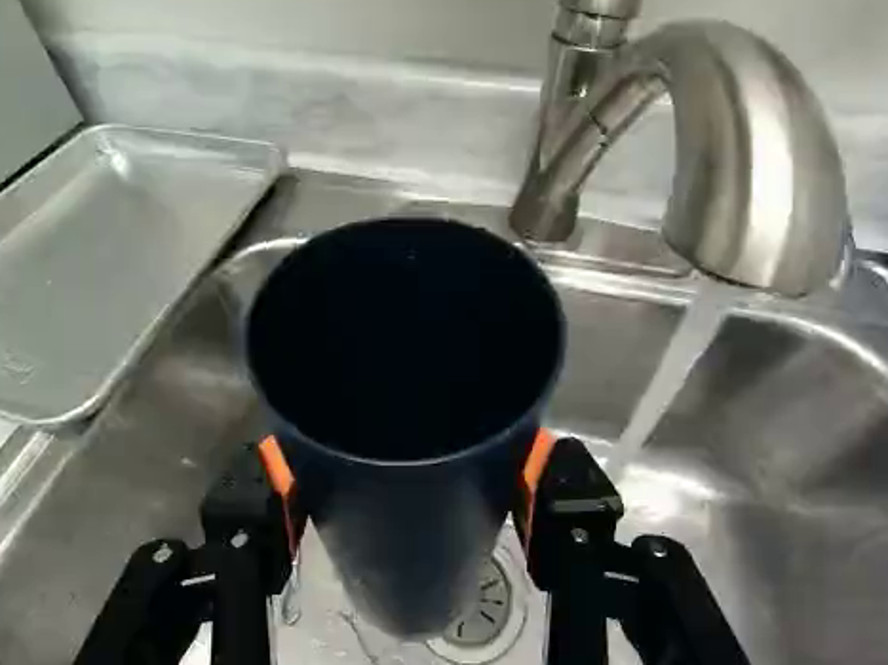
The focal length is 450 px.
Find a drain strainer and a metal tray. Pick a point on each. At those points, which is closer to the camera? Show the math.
Drain strainer: pixel (483, 633), depth ≈ 40.8 cm
Metal tray: pixel (21, 316), depth ≈ 35.1 cm
Depths: 35.1 < 40.8
Closer: metal tray
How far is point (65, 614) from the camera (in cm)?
28.8
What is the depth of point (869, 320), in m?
0.346
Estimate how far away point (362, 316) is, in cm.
15.8
